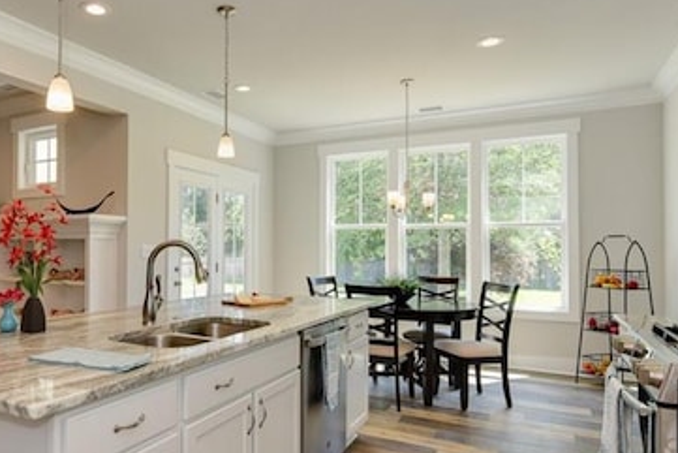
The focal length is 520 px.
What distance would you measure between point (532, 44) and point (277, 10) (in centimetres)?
197

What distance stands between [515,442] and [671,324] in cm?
142

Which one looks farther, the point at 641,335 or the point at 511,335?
the point at 511,335

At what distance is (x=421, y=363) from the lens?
16.2 ft

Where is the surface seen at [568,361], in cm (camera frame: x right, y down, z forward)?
(223, 137, 568)

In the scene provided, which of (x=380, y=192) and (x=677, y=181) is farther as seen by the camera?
(x=380, y=192)

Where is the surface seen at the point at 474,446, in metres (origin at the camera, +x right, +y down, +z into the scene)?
(0.83, 1.42, 3.52)

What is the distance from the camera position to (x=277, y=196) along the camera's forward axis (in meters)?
6.84

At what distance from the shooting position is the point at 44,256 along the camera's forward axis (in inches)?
78.6

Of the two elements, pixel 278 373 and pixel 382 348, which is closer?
pixel 278 373

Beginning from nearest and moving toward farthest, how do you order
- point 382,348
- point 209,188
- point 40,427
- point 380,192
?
point 40,427 → point 382,348 → point 209,188 → point 380,192

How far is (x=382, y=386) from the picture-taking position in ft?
16.2

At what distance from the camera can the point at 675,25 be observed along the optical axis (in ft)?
12.9

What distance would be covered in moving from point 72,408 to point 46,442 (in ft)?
0.34

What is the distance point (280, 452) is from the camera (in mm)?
2353

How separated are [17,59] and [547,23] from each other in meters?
3.53

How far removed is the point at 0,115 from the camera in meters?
4.89

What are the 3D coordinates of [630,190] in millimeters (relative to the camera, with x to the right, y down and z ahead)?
(2708, -330, 5560)

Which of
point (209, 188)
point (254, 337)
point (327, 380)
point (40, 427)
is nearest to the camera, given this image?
point (40, 427)

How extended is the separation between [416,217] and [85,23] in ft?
13.6

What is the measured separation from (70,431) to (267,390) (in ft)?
3.59

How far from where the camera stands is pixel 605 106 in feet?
18.5

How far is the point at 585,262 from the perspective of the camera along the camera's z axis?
5.66 metres
